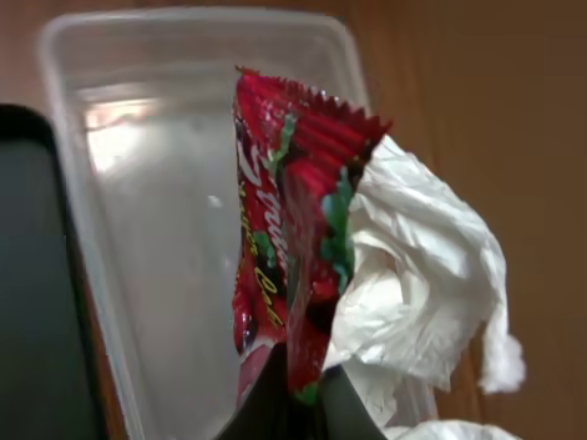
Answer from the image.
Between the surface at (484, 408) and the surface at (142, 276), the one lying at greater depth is the surface at (484, 408).
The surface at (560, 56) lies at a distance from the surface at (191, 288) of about 34.7cm.
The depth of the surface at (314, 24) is 40.0cm.
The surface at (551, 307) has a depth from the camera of 32.9cm.
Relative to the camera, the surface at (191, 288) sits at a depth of 31.9cm.
